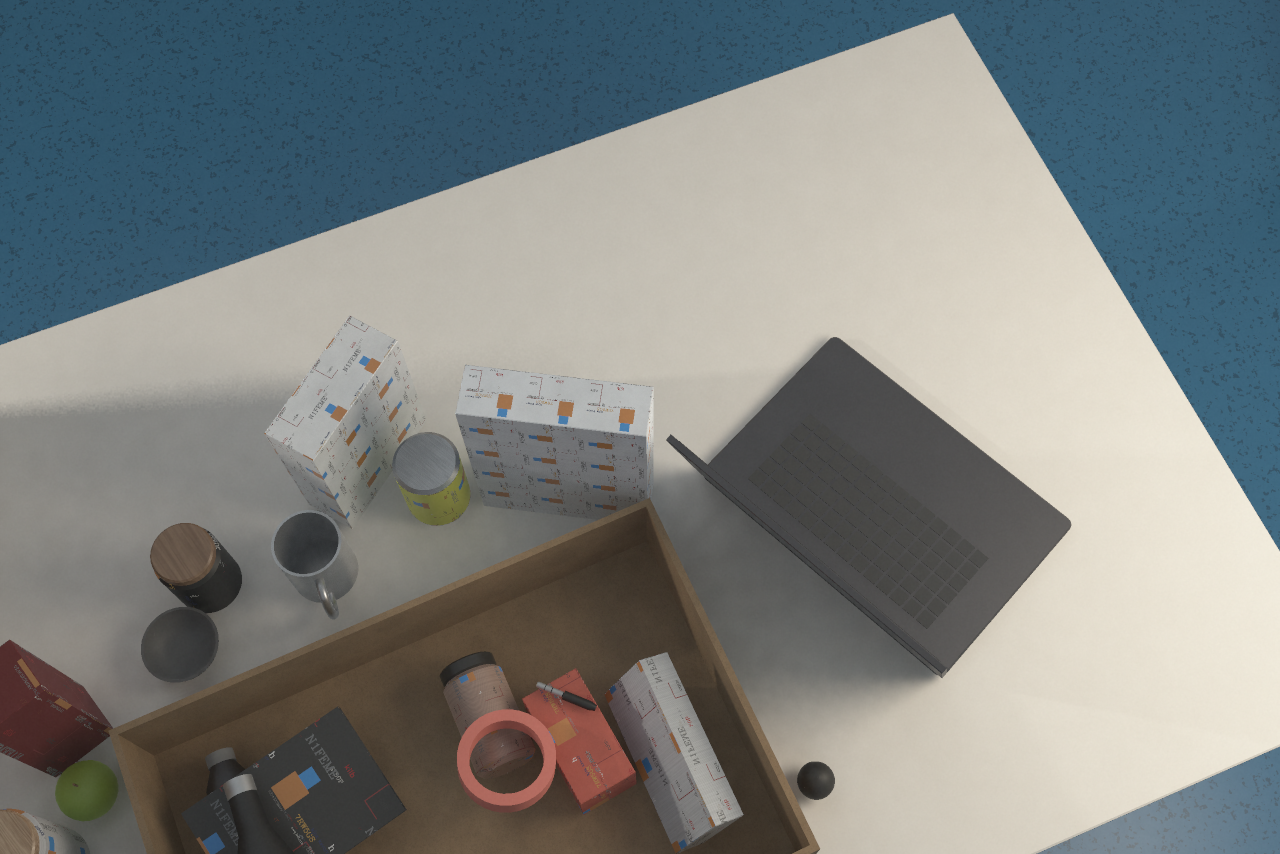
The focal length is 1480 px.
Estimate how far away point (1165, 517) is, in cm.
169.3
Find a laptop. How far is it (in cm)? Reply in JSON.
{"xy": [886, 503], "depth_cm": 168.8}
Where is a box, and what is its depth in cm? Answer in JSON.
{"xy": [582, 744], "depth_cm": 152.2}
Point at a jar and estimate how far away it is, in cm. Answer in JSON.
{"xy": [478, 698], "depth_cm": 154.8}
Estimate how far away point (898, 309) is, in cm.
179.9
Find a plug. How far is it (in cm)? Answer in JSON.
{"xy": [568, 697], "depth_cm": 152.9}
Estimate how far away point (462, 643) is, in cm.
163.9
